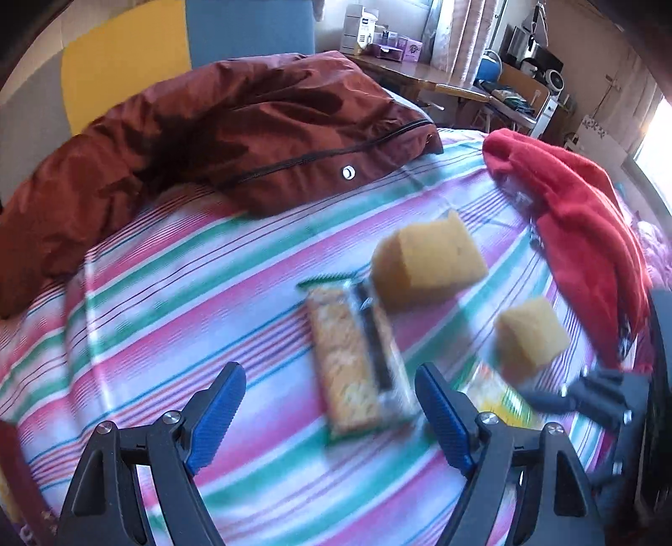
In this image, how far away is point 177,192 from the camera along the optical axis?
8.63 inches

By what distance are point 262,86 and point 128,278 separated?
21.6cm

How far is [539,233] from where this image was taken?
0.246 meters

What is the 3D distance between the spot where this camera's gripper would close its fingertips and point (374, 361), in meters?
0.031

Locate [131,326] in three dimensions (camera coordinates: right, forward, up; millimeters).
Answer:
(-148, 150, -25)

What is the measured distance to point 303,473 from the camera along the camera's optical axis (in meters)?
0.124

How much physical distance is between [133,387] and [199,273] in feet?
0.329

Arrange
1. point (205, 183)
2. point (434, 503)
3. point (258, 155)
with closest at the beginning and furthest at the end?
1. point (434, 503)
2. point (258, 155)
3. point (205, 183)

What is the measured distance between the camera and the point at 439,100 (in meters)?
0.734

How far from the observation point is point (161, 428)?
0.063 metres

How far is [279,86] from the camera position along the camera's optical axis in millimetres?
188

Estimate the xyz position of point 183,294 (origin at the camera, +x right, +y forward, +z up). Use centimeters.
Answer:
(-10.9, 17.0, -0.1)

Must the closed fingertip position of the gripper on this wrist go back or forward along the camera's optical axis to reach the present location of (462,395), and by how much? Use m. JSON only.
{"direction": "back", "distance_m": 0.046}

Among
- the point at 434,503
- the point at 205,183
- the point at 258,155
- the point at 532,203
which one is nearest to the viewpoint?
the point at 434,503

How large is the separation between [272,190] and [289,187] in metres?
0.015

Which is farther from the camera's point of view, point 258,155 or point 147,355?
point 258,155

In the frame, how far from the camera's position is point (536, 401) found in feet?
0.421

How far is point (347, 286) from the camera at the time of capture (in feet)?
0.554

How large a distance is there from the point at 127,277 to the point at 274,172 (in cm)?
15.7

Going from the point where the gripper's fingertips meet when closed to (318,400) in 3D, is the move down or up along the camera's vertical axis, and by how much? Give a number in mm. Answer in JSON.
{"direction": "down", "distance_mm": 30}

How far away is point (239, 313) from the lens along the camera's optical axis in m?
0.170

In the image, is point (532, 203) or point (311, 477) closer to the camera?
point (311, 477)

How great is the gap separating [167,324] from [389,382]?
0.503 feet

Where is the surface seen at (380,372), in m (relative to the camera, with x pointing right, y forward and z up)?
(0.029, 0.143, -0.046)

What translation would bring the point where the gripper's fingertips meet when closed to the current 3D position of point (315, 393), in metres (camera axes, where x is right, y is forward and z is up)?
(-0.009, 0.020, -0.026)

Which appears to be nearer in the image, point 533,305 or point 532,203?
point 533,305

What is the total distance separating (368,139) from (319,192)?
0.313 feet
